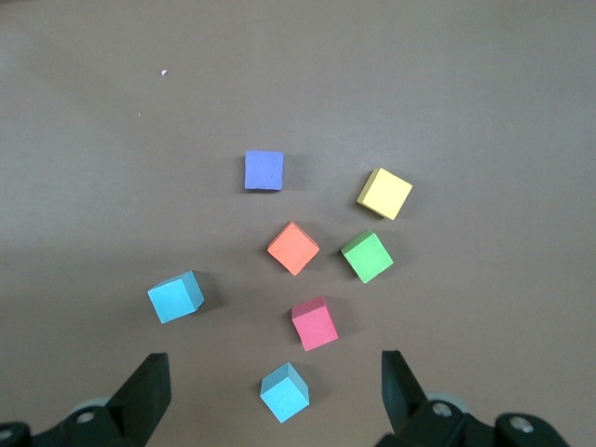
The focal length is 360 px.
**Question:** Direction check: does moving the yellow cube near (384, 195) to the purple block near (264, 165) mean going left or right in the image?
**Answer:** Left

**Question:** Is the green block near (365, 253) placed to the left of the hand? (Y/N)
**Answer:** N

**Question:** To head to the orange cube near (292, 247), should the purple block near (264, 165) move down or up in the image?
**Answer:** Down

**Question:** To get the yellow cube near (384, 195) over to the orange cube near (292, 247), would it have to go right or left in the image?
**Answer:** Left

**Question:** Is it true that advancing the gripper 0.71 m would make its fingertips overshoot the purple block near (264, 165)? (Y/N)
**Answer:** Y

